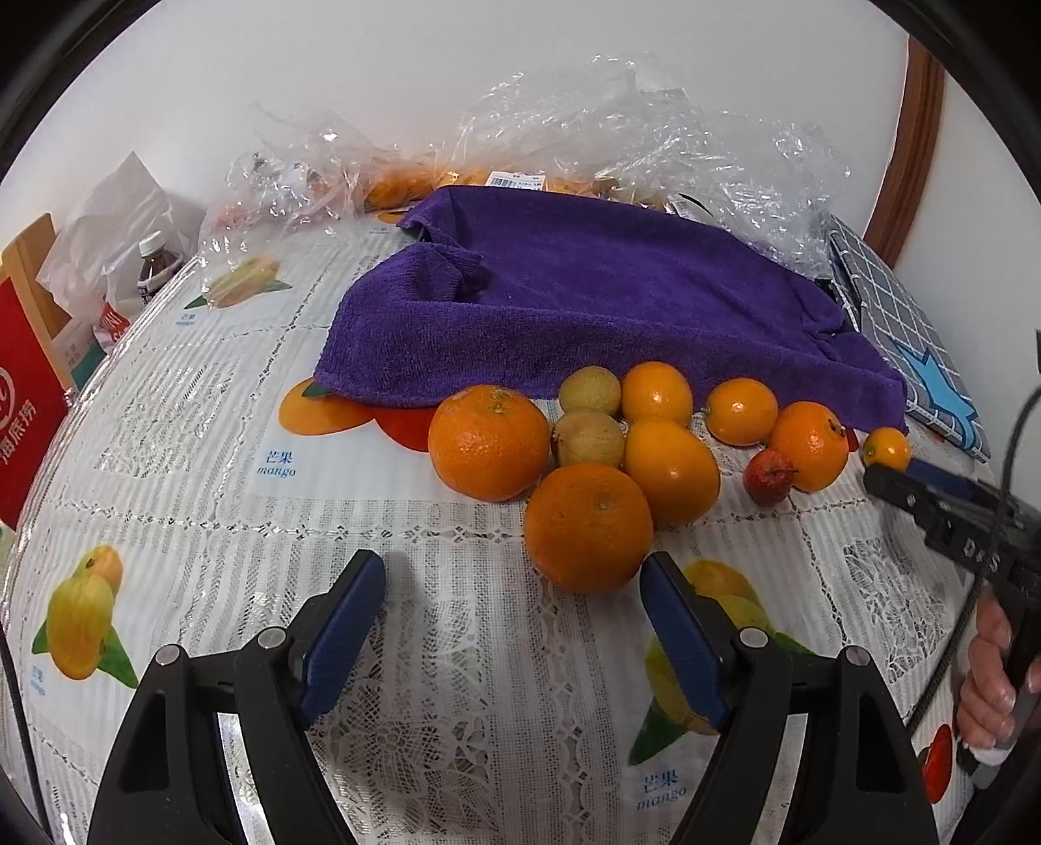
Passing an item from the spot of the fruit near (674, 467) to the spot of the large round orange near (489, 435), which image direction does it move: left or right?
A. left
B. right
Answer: A. left
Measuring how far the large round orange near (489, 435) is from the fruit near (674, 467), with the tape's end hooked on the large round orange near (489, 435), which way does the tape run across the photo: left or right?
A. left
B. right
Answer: B. right
